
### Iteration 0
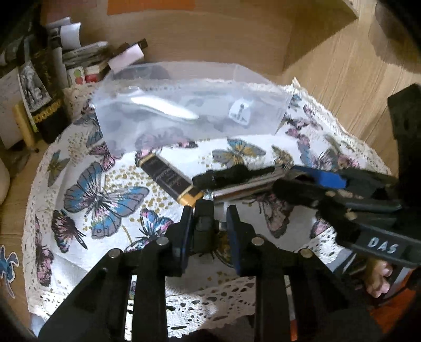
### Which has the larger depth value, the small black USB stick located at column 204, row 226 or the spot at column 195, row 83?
the spot at column 195, row 83


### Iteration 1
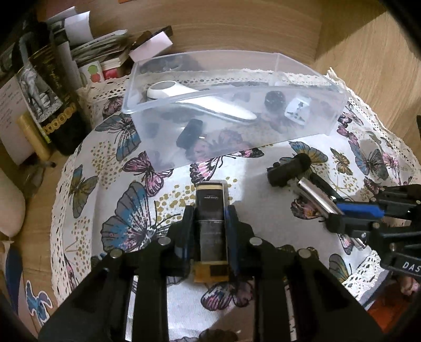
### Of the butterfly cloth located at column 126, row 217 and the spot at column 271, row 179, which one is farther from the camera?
the spot at column 271, row 179

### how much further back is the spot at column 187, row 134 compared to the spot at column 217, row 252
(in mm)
23 mm

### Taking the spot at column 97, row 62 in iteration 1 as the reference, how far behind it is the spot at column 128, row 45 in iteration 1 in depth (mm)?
33 mm

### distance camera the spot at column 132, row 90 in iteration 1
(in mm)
106 mm

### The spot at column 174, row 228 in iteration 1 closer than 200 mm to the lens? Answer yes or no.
yes

